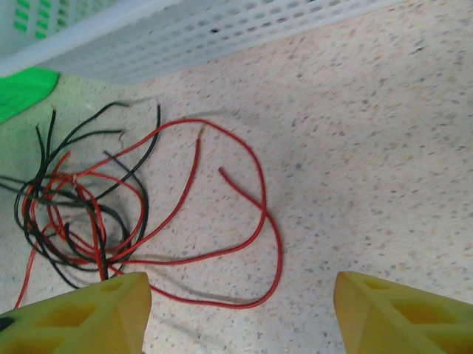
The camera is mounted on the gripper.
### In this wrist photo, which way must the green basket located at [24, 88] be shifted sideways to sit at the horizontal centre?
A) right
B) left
A

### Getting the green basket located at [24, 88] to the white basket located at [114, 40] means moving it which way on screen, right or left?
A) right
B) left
A

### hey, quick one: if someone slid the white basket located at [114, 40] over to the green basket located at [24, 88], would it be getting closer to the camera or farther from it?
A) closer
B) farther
B

